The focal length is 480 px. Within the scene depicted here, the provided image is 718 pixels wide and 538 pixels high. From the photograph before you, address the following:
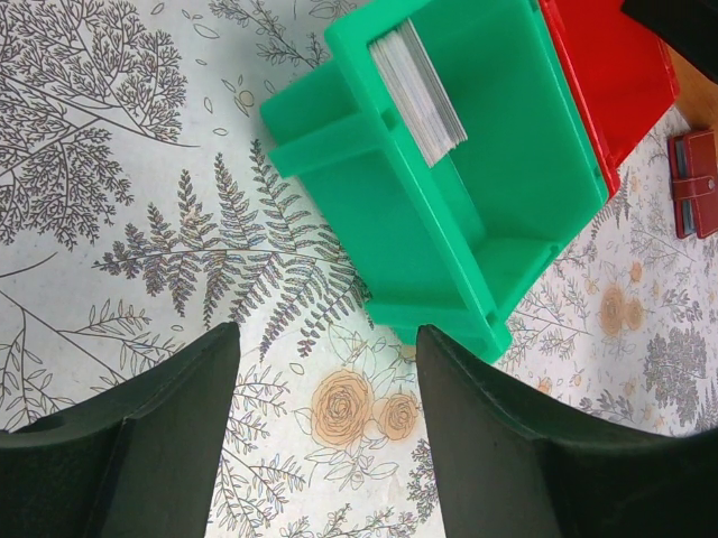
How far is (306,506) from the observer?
0.237m

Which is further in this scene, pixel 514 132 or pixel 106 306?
pixel 514 132

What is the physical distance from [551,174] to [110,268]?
0.222 metres

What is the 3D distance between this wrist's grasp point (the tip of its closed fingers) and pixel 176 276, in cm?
8.6

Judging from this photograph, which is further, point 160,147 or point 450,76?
point 450,76

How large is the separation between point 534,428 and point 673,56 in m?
0.505

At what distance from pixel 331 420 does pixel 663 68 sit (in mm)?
312

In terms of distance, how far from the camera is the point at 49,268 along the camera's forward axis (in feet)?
0.560

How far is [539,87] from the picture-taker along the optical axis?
234mm

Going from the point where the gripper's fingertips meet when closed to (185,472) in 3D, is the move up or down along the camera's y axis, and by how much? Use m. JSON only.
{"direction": "down", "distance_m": 0.021}

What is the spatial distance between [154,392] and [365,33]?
132mm

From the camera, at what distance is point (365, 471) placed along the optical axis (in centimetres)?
25.9

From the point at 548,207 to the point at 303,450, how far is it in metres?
0.188

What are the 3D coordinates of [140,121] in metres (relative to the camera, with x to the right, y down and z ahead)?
(-0.088, -0.060, 0.191)

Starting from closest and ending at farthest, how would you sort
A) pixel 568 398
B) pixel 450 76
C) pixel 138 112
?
pixel 138 112 < pixel 450 76 < pixel 568 398

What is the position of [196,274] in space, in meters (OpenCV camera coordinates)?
(-0.070, 0.002, 0.204)

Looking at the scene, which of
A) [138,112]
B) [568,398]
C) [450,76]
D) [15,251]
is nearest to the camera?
[15,251]

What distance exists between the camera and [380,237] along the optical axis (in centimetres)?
21.8

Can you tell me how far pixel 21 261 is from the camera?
16.5 cm

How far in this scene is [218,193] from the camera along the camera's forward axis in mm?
210

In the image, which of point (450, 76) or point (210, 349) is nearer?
point (210, 349)

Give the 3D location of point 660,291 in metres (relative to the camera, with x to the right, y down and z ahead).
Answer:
(0.296, 0.023, 0.486)

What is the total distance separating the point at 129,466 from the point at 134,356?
0.131 metres

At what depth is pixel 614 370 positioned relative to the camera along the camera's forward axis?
0.429 meters

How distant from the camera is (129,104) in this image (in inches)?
7.41

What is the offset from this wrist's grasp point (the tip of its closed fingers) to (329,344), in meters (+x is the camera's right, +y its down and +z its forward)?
(-0.006, 0.018, 0.097)

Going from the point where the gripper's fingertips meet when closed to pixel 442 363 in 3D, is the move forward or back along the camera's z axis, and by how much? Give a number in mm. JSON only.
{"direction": "back", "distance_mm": 29}
